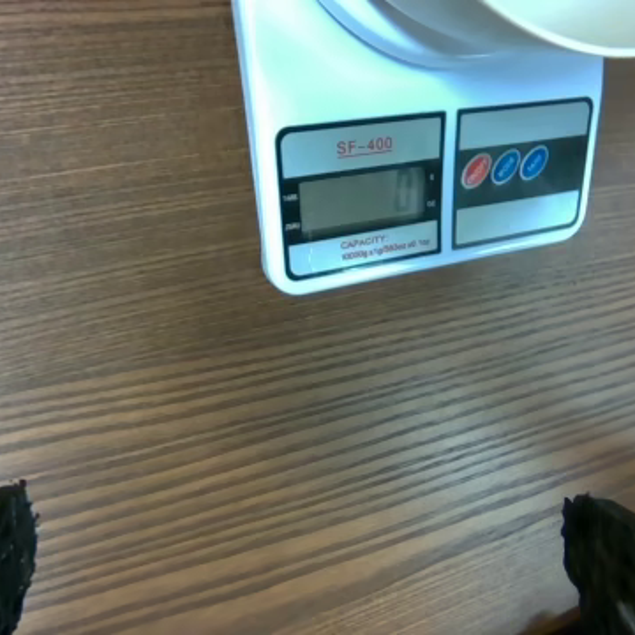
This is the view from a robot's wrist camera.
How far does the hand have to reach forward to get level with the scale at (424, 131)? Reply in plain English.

Along the gripper's pointing direction, the scale at (424, 131) lies ahead of the fingertips by 15.2 centimetres.

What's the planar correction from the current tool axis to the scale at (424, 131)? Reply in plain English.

To center the scale at (424, 131) on the tool axis, the gripper moves 4.2 centimetres right and 4.1 centimetres up.

